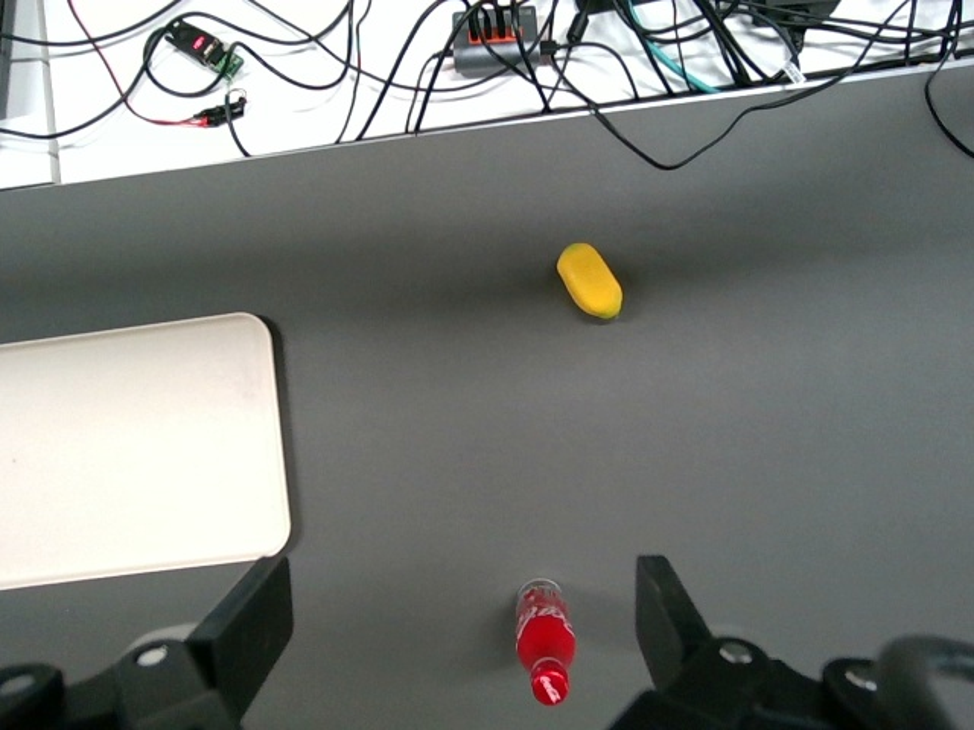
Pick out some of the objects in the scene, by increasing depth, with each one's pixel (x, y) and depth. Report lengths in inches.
red soda bottle: [545, 639], 19.1 in
yellow plastic fruit: [585, 274], 23.6 in
gray terminal box: [490, 41], 25.3 in
white tray: [146, 447], 25.3 in
small green circuit board: [229, 66], 26.4 in

